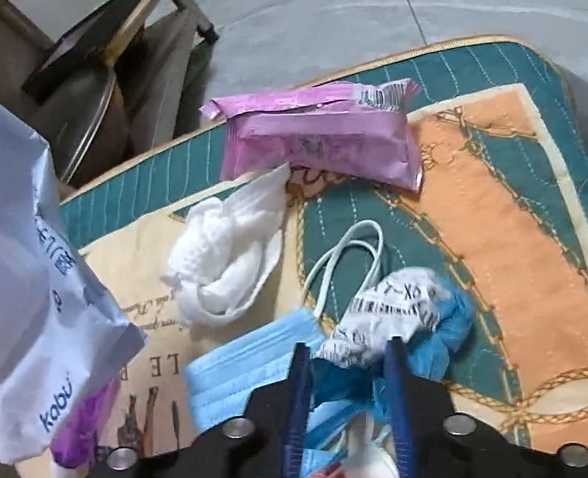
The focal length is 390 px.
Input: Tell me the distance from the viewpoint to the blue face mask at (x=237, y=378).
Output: Approximately 16.1 cm
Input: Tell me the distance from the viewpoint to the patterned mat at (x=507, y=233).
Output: Approximately 15.9 cm
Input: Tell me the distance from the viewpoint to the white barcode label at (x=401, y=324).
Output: Approximately 13.3 cm
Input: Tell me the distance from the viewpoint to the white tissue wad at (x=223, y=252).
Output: Approximately 19.3 cm
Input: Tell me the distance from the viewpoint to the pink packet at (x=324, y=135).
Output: Approximately 18.3 cm
